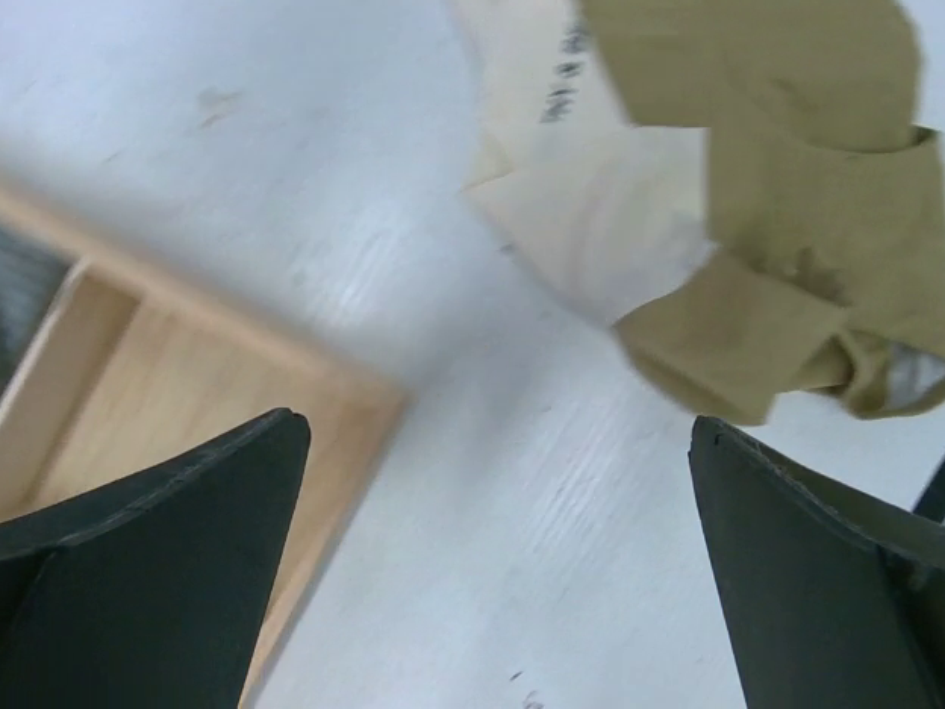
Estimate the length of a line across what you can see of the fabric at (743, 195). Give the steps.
True size ≈ 19.1 cm
Edges: (480, 208), (943, 186)
Apparent size = √((943 − 480)² + (208 − 186)²) = 464 px
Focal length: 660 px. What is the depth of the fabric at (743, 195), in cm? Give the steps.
Depth = focal length × true size ÷ apparent size = 660 × 19.1 ÷ 464 = 27.2 cm
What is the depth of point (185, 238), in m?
0.260
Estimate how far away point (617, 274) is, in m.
0.279
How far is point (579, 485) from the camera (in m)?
0.284
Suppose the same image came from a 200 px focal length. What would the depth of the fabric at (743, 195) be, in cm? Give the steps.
Depth = focal length × true size ÷ apparent size = 200 × 19.1 ÷ 464 = 8.2 cm
